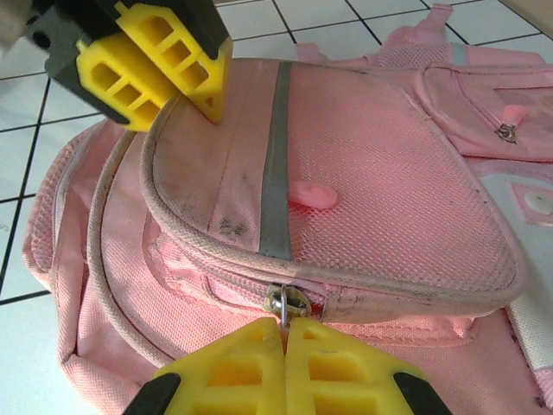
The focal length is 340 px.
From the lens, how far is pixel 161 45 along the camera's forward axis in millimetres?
135

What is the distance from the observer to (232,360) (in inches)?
2.78

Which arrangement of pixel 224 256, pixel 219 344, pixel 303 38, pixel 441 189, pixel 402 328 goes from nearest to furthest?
pixel 219 344 < pixel 224 256 < pixel 402 328 < pixel 441 189 < pixel 303 38

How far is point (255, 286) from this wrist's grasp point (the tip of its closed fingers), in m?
0.018

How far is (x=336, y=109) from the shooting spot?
193mm

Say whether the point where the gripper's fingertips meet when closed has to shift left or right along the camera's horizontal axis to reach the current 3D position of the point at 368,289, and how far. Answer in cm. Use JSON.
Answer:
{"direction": "right", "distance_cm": 2.6}

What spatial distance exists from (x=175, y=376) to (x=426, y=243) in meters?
0.096

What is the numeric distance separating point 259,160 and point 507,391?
139 mm

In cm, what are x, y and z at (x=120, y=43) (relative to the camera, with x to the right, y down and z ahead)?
(-6.5, -7.0, 14.1)

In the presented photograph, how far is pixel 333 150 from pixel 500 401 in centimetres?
12.6

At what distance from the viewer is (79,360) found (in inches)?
5.86

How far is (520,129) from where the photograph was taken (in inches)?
8.47

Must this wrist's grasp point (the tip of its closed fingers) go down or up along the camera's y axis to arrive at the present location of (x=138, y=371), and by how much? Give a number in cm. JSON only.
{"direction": "down", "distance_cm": 3.5}

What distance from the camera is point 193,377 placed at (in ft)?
0.205

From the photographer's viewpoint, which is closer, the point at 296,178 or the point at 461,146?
the point at 296,178

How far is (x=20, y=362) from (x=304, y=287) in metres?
0.224

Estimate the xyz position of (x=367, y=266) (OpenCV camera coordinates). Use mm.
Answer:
(30, 18, 110)

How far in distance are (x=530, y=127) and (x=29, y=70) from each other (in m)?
0.520

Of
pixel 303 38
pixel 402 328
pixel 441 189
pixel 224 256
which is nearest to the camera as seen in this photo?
pixel 224 256

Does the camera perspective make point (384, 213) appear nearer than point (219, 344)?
No

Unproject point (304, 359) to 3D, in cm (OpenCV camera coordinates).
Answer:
(0.6, 3.0, 6.8)

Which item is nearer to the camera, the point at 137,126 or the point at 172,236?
the point at 172,236

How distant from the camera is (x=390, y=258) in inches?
4.50

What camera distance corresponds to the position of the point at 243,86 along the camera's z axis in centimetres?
19.4

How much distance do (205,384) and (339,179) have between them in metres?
0.103

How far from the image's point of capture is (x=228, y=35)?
158mm

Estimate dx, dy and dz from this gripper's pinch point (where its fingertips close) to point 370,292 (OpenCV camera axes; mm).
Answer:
(27, -9, 13)
